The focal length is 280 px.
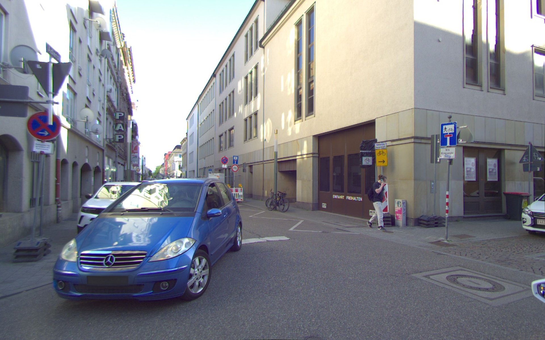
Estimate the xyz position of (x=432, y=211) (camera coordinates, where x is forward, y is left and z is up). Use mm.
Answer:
(9840, -5560, -1338)

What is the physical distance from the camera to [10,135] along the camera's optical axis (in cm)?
691

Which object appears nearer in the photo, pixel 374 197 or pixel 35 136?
pixel 35 136

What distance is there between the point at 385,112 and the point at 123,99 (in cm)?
3177

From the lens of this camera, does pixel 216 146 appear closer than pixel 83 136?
No

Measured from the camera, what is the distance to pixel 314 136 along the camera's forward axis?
52.4 feet

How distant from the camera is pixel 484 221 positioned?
388 inches

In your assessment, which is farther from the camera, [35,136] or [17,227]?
[17,227]

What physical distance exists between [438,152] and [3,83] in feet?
35.7

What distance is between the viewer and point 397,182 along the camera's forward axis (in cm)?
1028

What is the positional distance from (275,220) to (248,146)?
628 inches

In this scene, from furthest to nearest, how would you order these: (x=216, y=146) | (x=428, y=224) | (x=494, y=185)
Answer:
1. (x=216, y=146)
2. (x=494, y=185)
3. (x=428, y=224)

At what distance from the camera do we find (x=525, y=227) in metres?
8.50

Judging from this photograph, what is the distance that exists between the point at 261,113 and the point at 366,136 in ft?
39.1

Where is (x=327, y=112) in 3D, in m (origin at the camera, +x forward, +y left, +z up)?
(14.33, -2.74, 2.93)

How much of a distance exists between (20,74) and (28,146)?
1.83m

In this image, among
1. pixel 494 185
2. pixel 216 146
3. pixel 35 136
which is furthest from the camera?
pixel 216 146

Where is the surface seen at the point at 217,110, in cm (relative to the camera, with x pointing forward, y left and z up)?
(3770, 767, 801)

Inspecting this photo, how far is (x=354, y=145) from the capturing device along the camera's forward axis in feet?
43.3

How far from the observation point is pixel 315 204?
15.9m

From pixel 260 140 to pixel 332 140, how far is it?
30.4 ft

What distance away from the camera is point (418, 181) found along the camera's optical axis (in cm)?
986

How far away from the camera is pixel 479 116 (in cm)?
1098
